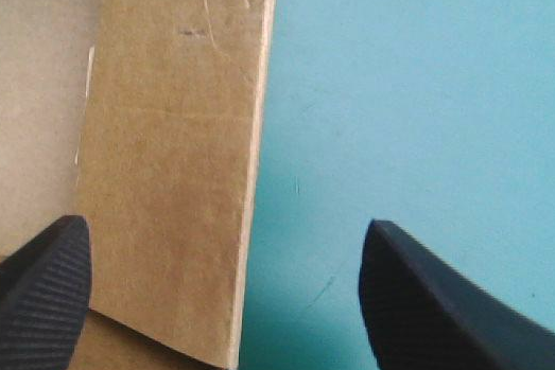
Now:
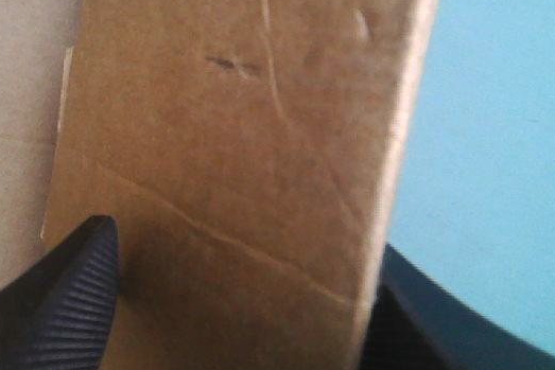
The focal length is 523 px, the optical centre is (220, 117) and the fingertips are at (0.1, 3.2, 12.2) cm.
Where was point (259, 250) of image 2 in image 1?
[209, 113]
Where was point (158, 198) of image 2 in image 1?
[154, 110]
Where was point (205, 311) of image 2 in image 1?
[184, 154]
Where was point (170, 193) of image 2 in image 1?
[161, 105]
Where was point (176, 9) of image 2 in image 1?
[160, 12]
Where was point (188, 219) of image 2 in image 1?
[172, 114]
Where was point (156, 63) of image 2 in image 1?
[150, 42]
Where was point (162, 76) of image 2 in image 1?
[154, 48]
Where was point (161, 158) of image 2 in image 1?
[155, 89]
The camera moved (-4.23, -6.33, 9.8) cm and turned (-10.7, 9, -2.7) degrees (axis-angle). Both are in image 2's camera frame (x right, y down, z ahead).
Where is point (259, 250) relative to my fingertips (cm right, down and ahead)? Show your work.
Same point in image 1: (209, 113)
Lens distortion: small
Corrected for the turn = (209, 113) rotated by (10.7, -9, 2.7) degrees = (127, 10)
Parallax in y = 10 - 250 = -240 px
Pixels from centre = 10 - 117 = -107 px
Depth = (focal length * move down - pixels from centre * move ahead) / parallax = (523 * (-6.33) - (-107) * 9.8) / (-240) = (-3310.59 - (-1048.6)) / (-240) = -2261.99 / (-240) = 9.4 cm
Right of the camera = (x - centre x) * depth / focal length = (259 - 220) * 9.4 / 523 = 0.7 cm
Down from the camera = (y - centre y) * depth / focal length = (250 - 117) * 9.4 / 523 = 2.4 cm
From the fingertips = (right, down, depth) - fingertips = (0.7, 2.4, 9.4) - (0.1, 3.2, 12.2) = (0.6, -0.8, -2.8) cm
Would closing now pinch that exact spot? maybe
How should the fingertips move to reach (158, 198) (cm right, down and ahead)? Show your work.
Same point in image 1: (154, 110)
Lens distortion: small
Corrected for the turn = (154, 110) rotated by (10.7, -9, 2.7) degrees = (68, 3)
Parallax in y = 3 - 198 = -195 px
Pixels from centre = 3 - 117 = -114 px
Depth = (focal length * move down - pixels from centre * move ahead) / parallax = (523 * (-6.33) - (-114) * 9.8) / (-195) = (-3310.59 - (-1117.2)) / (-195) = -2193.39 / (-195) = 11.2 cm
Right of the camera = (x - centre x) * depth / focal length = (158 - 220) * 11.2 / 523 = -1.3 cm
Down from the camera = (y - centre y) * depth / focal length = (198 - 117) * 11.2 / 523 = 1.7 cm
From the fingertips = (right, down, depth) - fingertips = (-1.3, 1.7, 11.2) - (0.1, 3.2, 12.2) = (-1.4, -1.5, -1.0) cm
Would closing now pinch that exact spot? maybe
